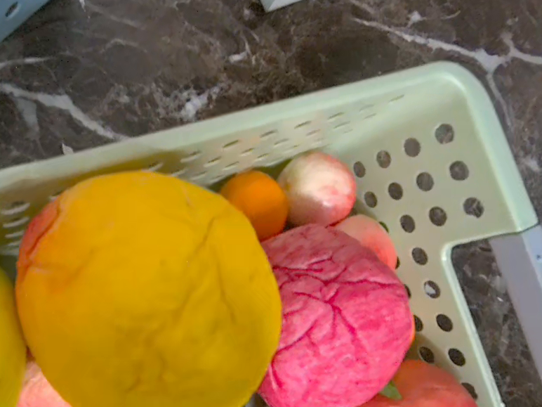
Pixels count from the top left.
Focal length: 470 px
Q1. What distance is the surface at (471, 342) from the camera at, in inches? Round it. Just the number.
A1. 9

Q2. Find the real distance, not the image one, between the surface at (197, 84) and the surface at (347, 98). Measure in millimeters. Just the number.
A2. 94

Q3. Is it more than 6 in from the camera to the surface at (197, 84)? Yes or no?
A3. yes

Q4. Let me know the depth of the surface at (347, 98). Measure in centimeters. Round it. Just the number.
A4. 17

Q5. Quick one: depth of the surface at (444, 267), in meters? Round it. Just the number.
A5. 0.23

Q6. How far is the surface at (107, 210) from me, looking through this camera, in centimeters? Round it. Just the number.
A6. 11

